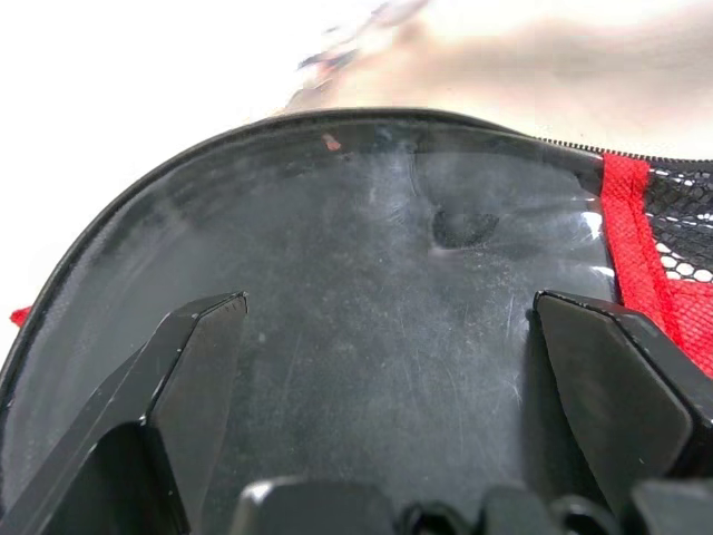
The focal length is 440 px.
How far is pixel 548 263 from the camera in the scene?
112mm

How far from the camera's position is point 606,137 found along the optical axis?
0.531 ft

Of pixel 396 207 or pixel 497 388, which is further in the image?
pixel 396 207

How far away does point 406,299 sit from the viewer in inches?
4.42

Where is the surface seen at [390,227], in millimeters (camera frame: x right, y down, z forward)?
(10, -12, 128)

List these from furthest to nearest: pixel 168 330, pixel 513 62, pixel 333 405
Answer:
pixel 513 62, pixel 333 405, pixel 168 330

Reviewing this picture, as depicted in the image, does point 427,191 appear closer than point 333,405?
No

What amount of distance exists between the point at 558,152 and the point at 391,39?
0.428 ft

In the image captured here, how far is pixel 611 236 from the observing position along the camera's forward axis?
11.5 cm

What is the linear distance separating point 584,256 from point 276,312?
0.080m

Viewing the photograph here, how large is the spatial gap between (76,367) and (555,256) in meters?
0.128

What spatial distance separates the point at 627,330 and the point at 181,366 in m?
0.071

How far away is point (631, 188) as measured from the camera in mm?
121

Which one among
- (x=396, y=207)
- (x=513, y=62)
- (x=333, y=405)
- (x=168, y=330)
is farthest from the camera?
(x=513, y=62)

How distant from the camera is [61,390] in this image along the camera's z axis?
10.9 centimetres

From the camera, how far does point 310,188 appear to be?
14.2 cm

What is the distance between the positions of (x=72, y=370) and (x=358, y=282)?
78 millimetres

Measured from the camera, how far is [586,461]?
3.40 inches

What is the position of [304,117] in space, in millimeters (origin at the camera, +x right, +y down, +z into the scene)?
(-18, -54, 154)

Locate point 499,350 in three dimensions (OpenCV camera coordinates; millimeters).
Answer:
(33, 18, 101)

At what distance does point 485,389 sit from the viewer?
0.316 feet

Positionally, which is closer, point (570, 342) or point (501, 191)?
point (570, 342)

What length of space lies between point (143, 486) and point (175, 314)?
0.102 ft
